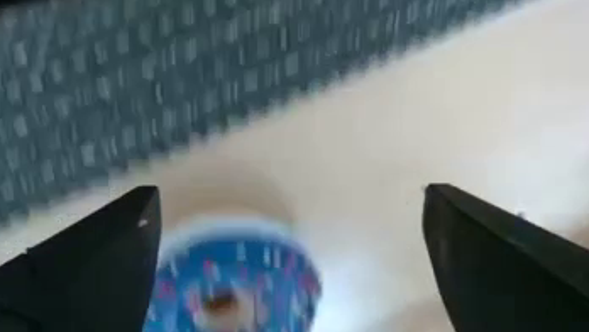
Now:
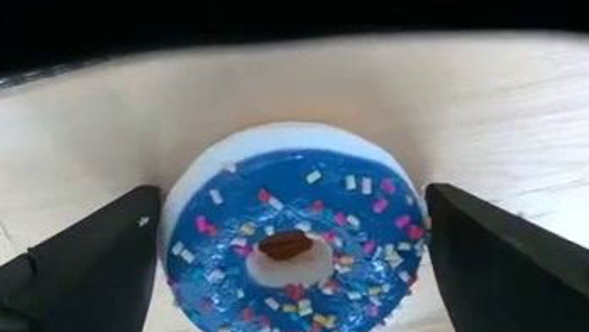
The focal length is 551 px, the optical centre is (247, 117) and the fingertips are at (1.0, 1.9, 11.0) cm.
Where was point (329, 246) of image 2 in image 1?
[251, 300]
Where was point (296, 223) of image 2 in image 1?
[229, 282]
